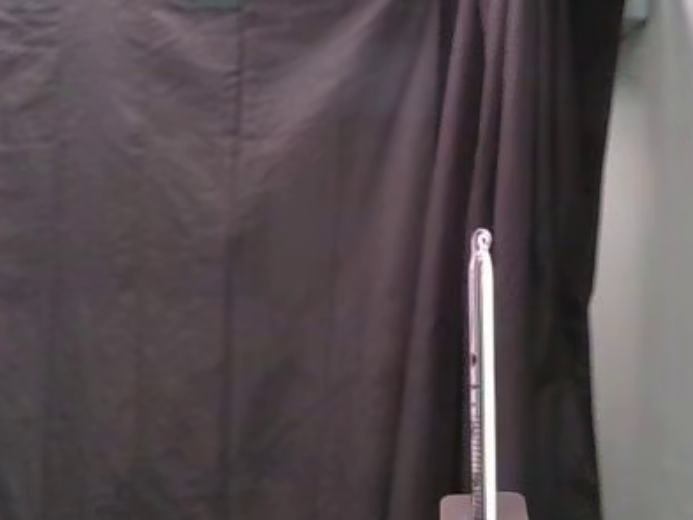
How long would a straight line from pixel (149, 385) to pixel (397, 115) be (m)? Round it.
Around 0.69 m
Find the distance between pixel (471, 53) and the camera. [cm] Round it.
Around 115 cm
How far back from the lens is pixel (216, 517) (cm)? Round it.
Around 130 cm
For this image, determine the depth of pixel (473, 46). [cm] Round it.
Around 116 cm
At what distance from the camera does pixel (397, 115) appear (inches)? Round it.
Around 51 in
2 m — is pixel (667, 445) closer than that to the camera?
Yes
